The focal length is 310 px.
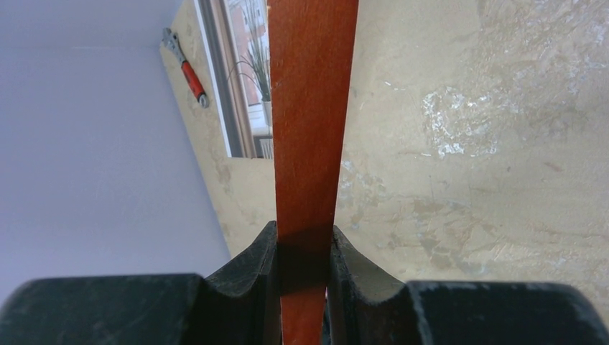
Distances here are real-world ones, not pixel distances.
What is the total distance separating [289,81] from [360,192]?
406 millimetres

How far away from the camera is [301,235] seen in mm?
112

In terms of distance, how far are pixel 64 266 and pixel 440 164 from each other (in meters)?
0.814

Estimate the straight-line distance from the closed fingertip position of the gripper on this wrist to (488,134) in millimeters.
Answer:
259

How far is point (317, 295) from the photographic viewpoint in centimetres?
12.9

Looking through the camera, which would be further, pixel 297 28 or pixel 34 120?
pixel 34 120

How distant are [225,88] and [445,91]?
0.472 meters

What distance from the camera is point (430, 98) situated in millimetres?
351

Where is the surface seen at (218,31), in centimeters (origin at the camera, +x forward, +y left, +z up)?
(62.3, 18.4, 29.1)

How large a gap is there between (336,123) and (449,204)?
1.085 feet

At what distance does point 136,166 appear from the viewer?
822mm

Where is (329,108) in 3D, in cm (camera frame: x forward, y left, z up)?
(8.0, -0.5, 1.8)

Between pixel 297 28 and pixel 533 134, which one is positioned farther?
pixel 533 134

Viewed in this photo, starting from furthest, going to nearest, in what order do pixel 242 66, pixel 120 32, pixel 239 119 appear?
pixel 120 32 > pixel 239 119 > pixel 242 66

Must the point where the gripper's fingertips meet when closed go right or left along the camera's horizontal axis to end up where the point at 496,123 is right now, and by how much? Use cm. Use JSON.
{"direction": "right", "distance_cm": 18.8}

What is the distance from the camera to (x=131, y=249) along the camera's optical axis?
78.4cm

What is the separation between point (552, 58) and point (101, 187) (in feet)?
2.921

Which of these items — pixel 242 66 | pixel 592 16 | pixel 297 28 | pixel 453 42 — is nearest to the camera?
pixel 297 28

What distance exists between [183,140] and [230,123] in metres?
0.289

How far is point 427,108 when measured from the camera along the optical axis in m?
0.356

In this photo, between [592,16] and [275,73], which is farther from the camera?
[592,16]

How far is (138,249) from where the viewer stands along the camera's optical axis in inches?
31.23

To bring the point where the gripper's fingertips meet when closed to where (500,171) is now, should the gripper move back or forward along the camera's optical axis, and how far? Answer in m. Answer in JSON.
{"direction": "forward", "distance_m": 0.171}

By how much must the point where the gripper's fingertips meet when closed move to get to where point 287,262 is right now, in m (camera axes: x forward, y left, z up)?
(-0.030, 0.007, -0.006)

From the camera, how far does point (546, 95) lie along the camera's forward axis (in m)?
0.273

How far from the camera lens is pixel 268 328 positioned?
0.088m

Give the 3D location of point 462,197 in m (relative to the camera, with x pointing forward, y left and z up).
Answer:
(0.356, -0.175, -0.023)
